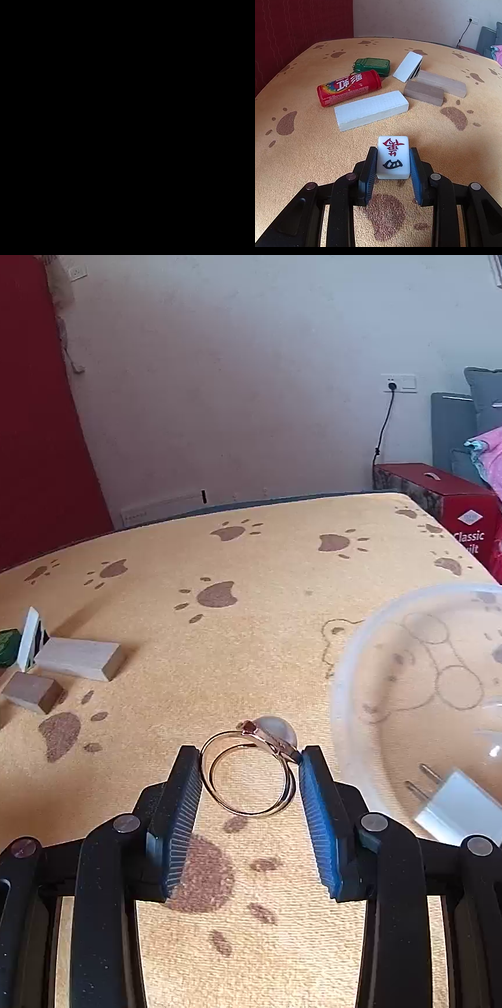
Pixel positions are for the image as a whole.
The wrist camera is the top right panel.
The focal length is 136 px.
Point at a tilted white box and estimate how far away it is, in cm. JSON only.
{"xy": [408, 66], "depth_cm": 22.6}
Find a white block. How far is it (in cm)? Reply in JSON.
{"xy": [371, 110], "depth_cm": 15.7}
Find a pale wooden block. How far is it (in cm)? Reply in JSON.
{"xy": [442, 82], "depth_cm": 21.4}
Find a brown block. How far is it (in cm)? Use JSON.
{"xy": [424, 93], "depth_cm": 18.9}
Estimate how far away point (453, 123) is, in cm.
17.1
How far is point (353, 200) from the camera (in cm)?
6.4
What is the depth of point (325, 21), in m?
0.533
